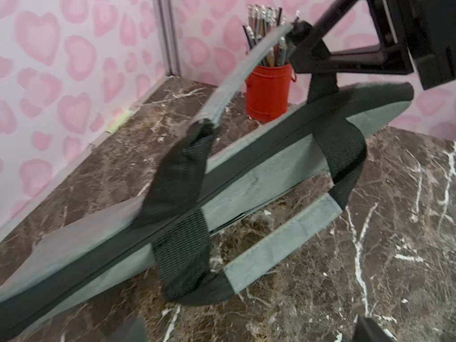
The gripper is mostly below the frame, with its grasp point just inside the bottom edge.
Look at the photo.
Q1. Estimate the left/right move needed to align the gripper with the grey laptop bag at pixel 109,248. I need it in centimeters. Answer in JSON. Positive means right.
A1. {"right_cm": -8.4}

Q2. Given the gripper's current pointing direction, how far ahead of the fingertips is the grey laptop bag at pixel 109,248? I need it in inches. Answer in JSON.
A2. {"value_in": 3.0}

